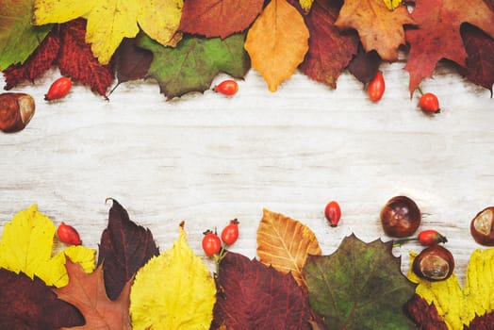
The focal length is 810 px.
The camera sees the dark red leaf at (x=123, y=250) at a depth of 59.9 cm.
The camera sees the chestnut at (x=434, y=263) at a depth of 59.2 cm.
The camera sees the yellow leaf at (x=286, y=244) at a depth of 60.5 cm.
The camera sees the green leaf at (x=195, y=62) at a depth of 61.4 cm.
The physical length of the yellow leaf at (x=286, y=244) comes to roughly 6.2 cm.
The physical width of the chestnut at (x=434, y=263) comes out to 3.1 cm.
